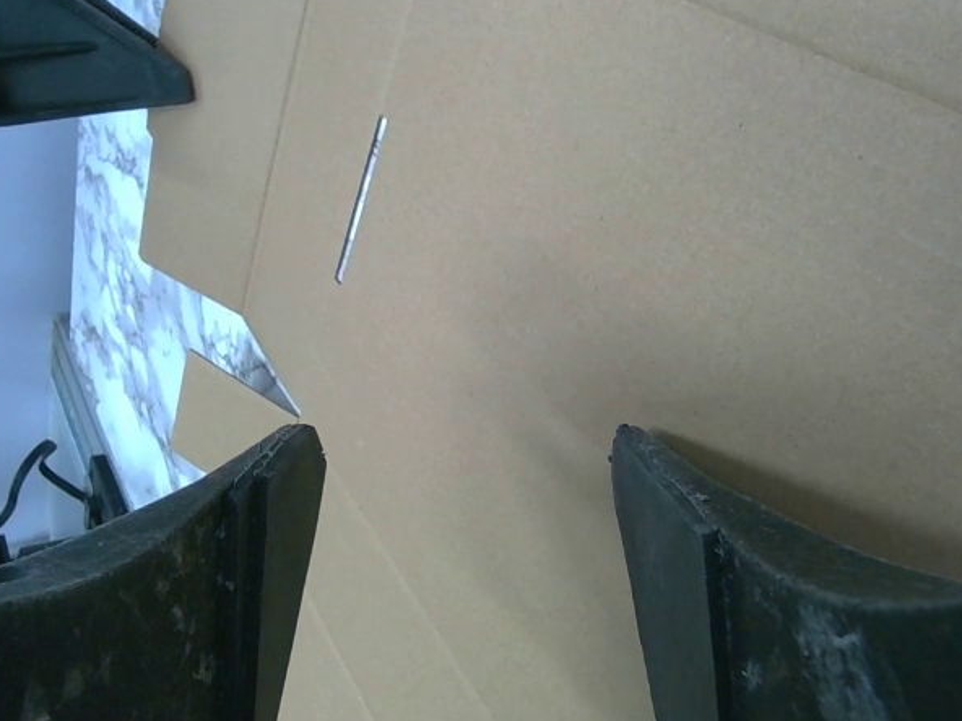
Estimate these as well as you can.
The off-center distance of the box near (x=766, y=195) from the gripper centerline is 55 mm right.
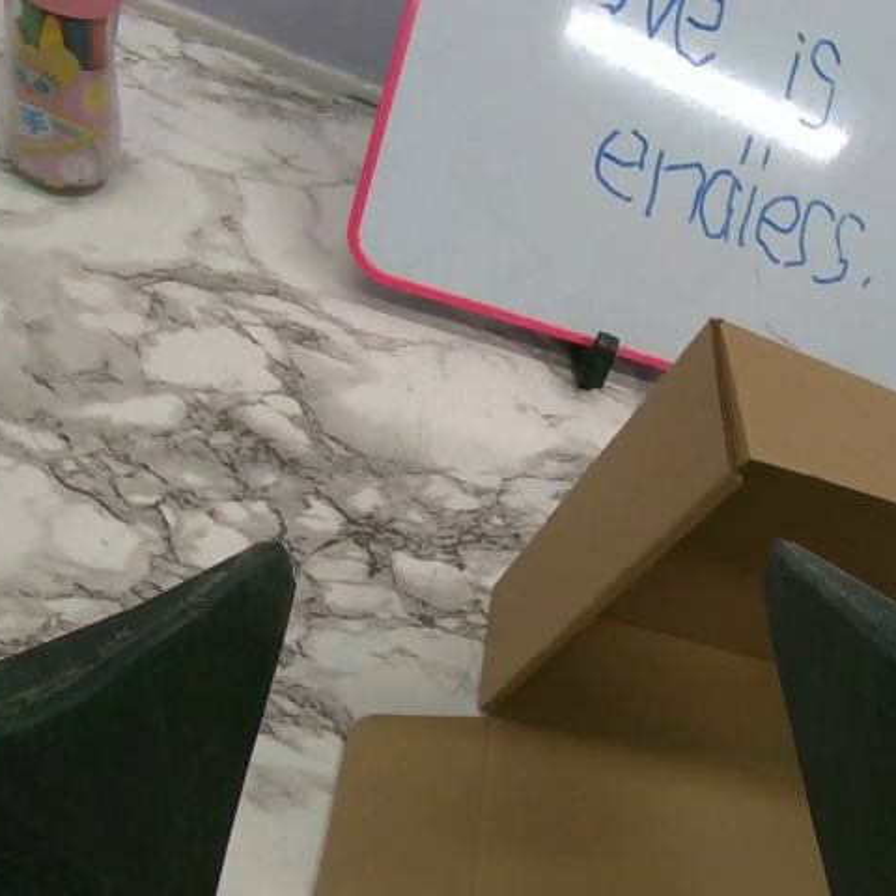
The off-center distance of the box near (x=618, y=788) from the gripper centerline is 31 mm right.
